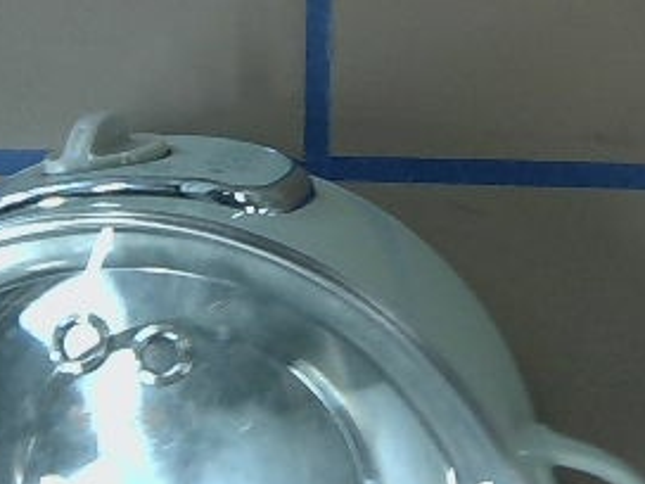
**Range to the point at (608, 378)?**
Roughly 42.7 centimetres

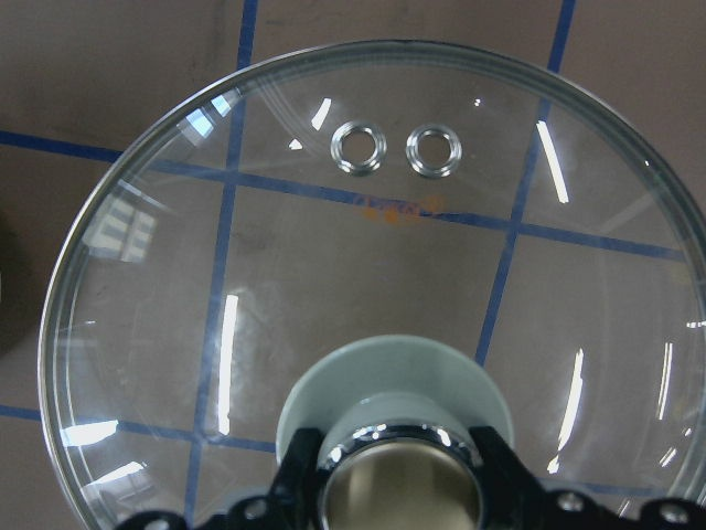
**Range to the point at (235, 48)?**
Roughly 38.6 centimetres

